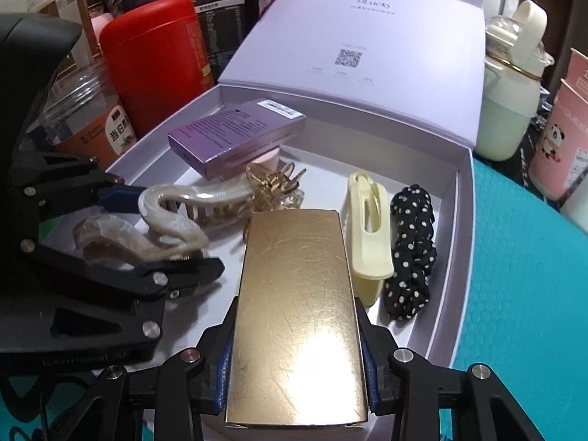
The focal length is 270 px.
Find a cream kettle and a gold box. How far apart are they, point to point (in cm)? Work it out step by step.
Cream kettle: at (505, 92), depth ≈ 17.2 cm
Gold box: at (296, 372), depth ≈ 7.9 cm
Offset in the image plane ≈ 26.5 cm
Depth offset = 17.2 − 7.9 = 9.3 cm
Distance = √(offset in the image plane² + depth offset²) = √(26.5² + 9.3²) = 28.1 cm
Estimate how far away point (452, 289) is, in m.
0.112
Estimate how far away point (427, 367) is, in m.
0.067
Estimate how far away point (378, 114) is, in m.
0.174
